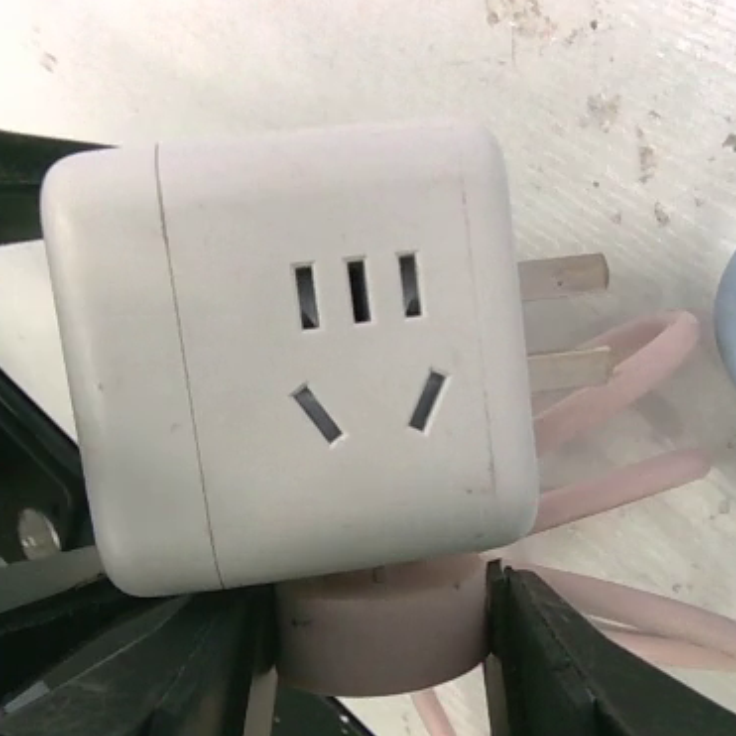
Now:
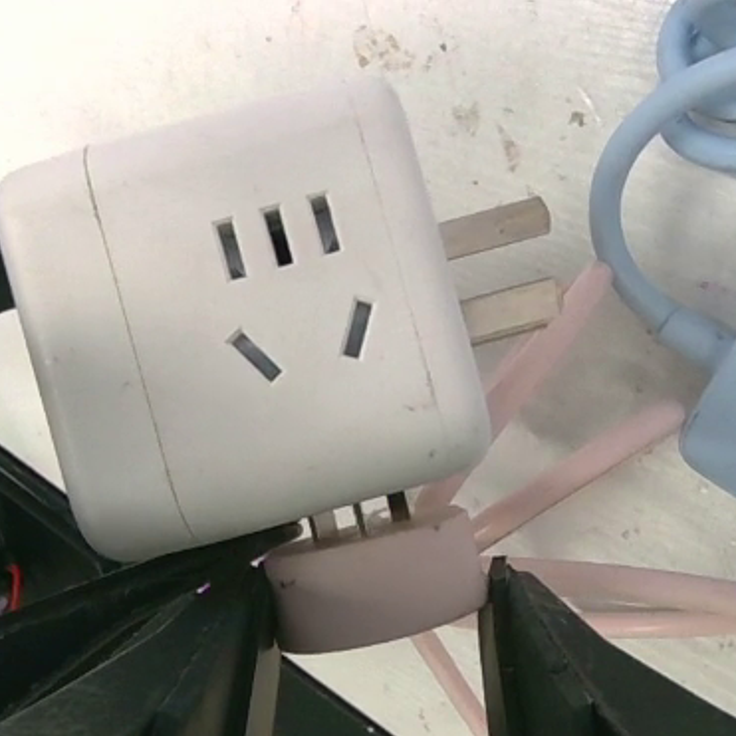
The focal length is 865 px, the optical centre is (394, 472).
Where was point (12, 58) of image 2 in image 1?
out of view
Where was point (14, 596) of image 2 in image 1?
out of view
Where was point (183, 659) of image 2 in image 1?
on the gripper
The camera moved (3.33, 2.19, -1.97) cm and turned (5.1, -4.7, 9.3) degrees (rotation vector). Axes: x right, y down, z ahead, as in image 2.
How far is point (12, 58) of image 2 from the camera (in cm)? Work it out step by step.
Match in image 1: out of view, so can't triangulate
Depth by eye ≈ 34.3 cm
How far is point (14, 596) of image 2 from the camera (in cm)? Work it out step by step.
Match in image 1: out of view, so can't triangulate
Depth by eye ≈ 44.5 cm
